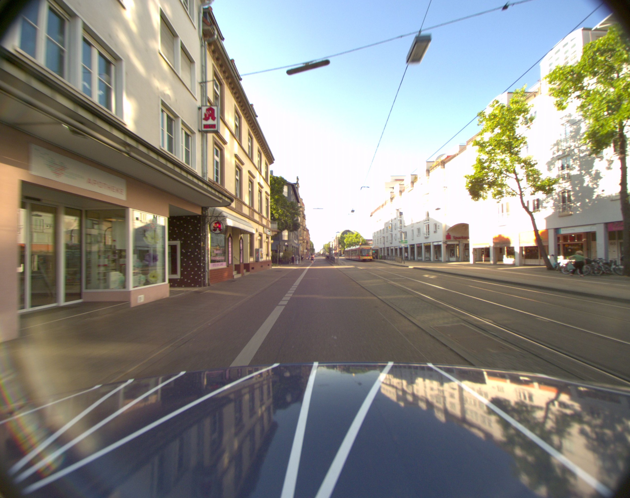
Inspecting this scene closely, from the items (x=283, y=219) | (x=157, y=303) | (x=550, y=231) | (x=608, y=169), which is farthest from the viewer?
(x=283, y=219)

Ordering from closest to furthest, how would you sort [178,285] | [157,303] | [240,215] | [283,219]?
[157,303], [178,285], [240,215], [283,219]

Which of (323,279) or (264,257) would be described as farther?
(264,257)

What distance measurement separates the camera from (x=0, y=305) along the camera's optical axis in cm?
355

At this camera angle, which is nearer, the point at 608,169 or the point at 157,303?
the point at 157,303

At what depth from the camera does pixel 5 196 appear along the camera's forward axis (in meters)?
3.60

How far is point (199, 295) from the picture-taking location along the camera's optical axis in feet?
28.1

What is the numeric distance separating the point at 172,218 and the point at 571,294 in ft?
53.0

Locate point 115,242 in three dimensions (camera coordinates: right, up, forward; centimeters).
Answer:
(-610, 28, 671)

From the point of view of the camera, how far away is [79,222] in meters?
5.93

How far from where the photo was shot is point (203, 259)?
9.78 m

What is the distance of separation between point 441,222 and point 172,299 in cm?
3512

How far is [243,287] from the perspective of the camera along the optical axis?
10963mm

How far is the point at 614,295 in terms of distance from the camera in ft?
27.7

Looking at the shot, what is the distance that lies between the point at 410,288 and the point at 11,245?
12.4 metres

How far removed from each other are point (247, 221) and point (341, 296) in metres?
10.2

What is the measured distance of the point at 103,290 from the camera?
6.38 meters

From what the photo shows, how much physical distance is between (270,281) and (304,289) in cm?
379

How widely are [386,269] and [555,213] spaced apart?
14889 mm

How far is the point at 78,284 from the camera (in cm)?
585

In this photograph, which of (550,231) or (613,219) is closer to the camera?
(613,219)

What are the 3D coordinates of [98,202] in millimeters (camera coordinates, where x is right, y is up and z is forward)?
(-5075, 1133, 5160)

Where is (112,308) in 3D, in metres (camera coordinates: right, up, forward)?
(-5.41, -1.50, 5.87)
